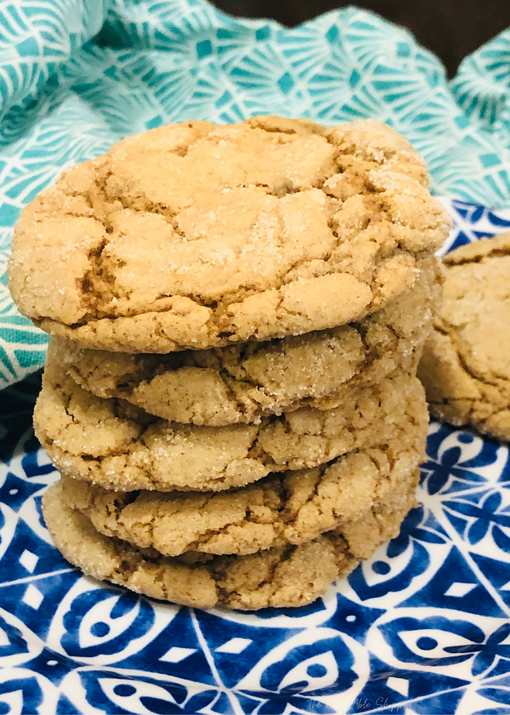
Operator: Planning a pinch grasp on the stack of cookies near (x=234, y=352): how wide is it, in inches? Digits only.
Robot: 3
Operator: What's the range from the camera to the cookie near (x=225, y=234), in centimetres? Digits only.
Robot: 17
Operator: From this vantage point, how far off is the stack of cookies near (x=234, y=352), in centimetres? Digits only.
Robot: 18
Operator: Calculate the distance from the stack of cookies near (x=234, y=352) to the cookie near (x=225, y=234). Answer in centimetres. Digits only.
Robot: 2
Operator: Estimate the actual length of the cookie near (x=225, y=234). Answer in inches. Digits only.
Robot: 3
